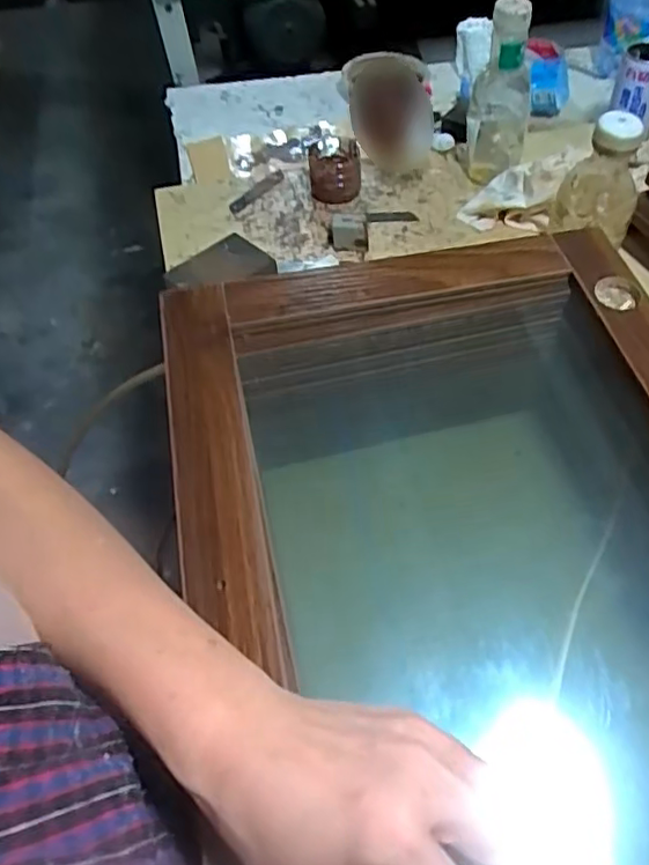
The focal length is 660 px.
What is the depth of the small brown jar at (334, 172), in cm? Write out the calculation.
Edges: (339, 139), (339, 205)
Physical span ≈ 8.1 cm
Span in the image = 205 - 139 = 66 px
Distance = focal length · physical span / span in the image = 660 · 8.1 / 66 = 81.0 cm
